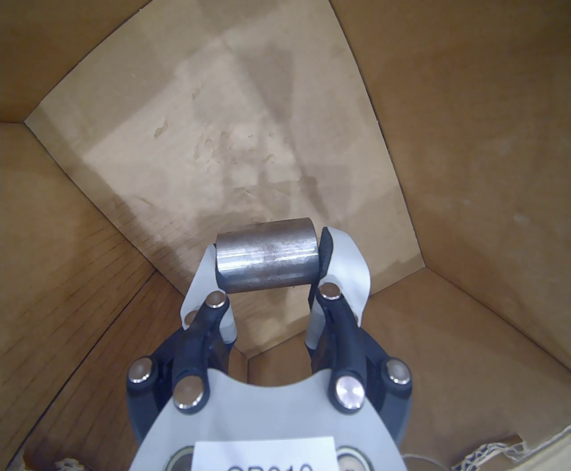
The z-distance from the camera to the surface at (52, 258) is 11.7 cm.
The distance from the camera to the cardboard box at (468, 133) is 9.5 cm.
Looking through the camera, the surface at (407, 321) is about 18.5 cm away.
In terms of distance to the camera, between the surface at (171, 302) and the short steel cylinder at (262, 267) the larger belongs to the surface at (171, 302).
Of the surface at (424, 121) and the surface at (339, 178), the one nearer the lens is the surface at (424, 121).
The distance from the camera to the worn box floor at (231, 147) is 15.9 cm.
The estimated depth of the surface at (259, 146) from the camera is 16.1 cm.
